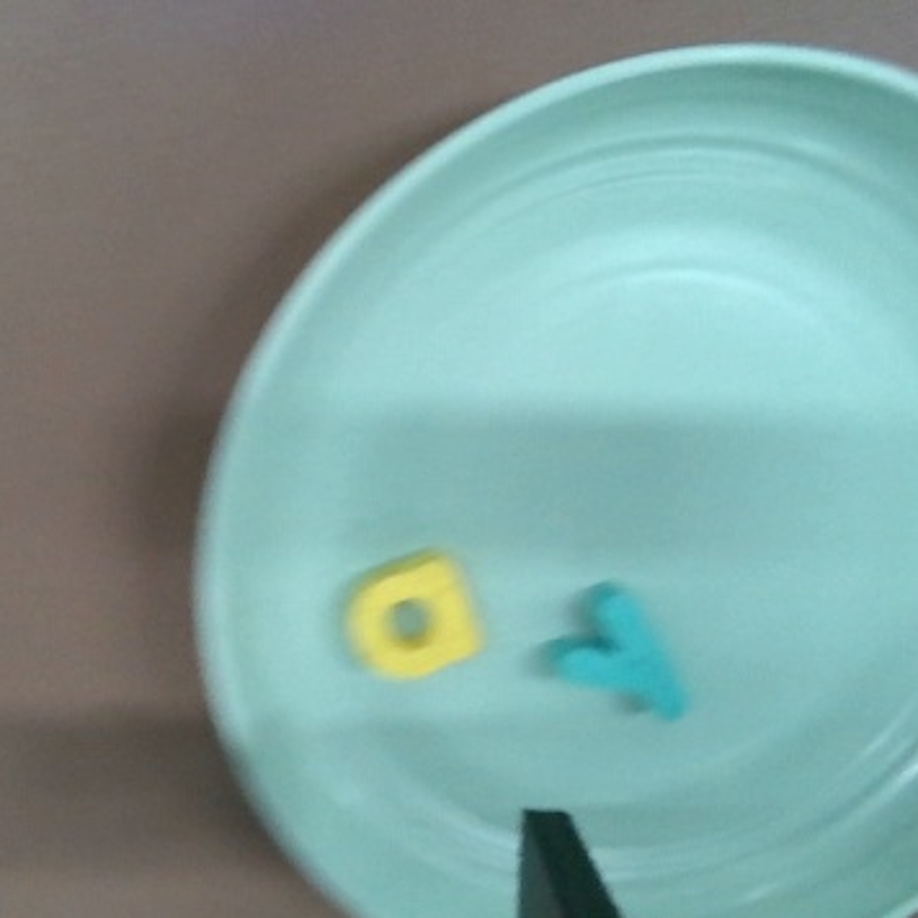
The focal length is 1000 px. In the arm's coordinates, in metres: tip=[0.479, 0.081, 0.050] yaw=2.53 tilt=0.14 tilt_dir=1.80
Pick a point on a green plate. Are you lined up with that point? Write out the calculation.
Green plate: at (743, 333)
Spot straight below the gripper: (254, 746)
Offset right in the picture ≈ 0.105 m
Offset up in the picture ≈ 0.077 m
Picture right, in the arm's axes = (cos(yaw), sin(yaw)) = (cos(2.53), sin(2.53)) = (-0.819, 0.574)
Picture up, in the arm's axes = (-sin(yaw), cos(yaw)) = (-0.574, -0.819)
Move = offset right * picture right + offset up * picture up = 0.105 * (-0.819, 0.574) + 0.077 * (-0.574, -0.819) = (-0.130, -0.003) m
Target = tip + move = (0.479, 0.081) + (-0.130, -0.003) = (0.349, 0.078) m
Length of the move = sqrt((-0.130)^2 + (-0.003)^2) = 0.130 m
Lined up (within 0.02 m)? 0.130 >= 0.02, so no
